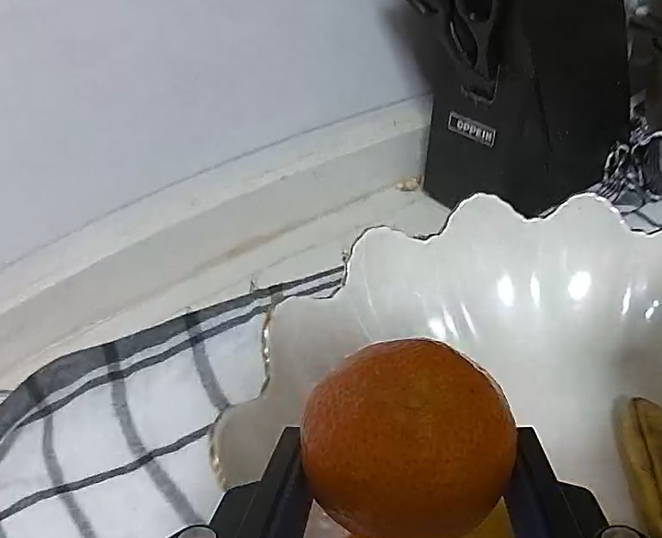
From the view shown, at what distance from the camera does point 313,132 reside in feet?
1.25

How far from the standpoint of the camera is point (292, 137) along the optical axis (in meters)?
0.38

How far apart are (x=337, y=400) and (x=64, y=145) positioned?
27.3 centimetres

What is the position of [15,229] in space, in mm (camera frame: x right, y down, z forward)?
(-205, -28, 298)

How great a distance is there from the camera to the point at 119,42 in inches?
10.88

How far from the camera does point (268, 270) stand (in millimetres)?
359

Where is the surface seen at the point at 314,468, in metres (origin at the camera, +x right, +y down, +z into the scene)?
(-0.004, 0.038, 0.097)

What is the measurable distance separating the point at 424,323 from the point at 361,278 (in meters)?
0.04

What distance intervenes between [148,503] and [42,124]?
0.723 ft

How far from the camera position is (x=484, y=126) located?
329mm

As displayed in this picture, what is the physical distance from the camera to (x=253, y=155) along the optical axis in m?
0.37

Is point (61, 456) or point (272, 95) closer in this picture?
point (61, 456)

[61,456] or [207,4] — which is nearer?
[61,456]

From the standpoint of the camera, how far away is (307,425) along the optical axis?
0.10 meters

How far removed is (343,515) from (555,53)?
0.29 metres

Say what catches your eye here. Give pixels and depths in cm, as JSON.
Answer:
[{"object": "white bowl", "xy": [543, 281], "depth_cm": 26.2}, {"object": "round orange", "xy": [410, 441], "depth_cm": 9.2}]

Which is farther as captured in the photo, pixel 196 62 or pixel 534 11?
pixel 196 62

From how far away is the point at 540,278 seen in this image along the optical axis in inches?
10.31
